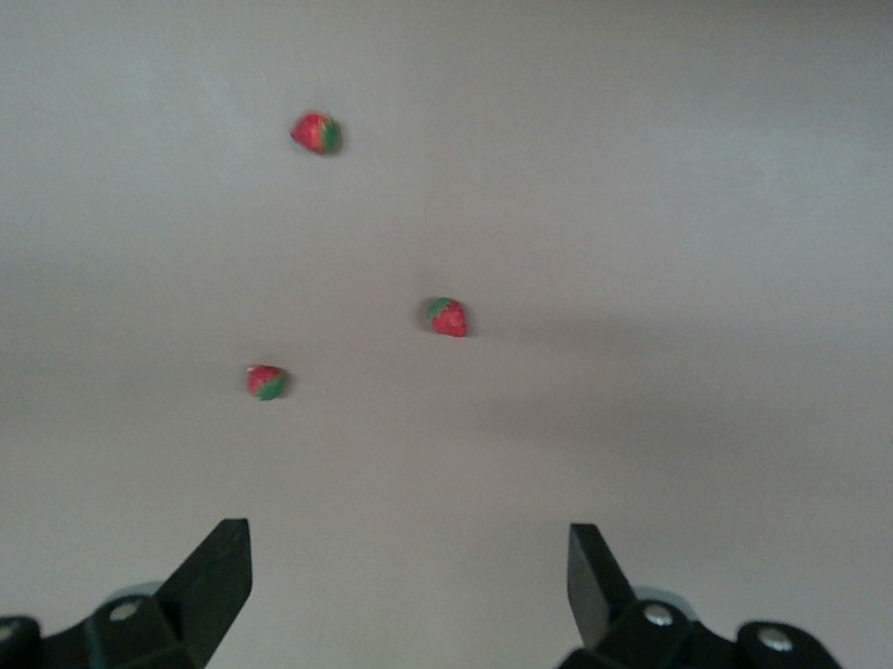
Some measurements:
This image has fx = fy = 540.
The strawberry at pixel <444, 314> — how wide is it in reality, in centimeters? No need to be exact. 3 centimeters
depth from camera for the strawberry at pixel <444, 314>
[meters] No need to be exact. About 0.48 meters from the camera.
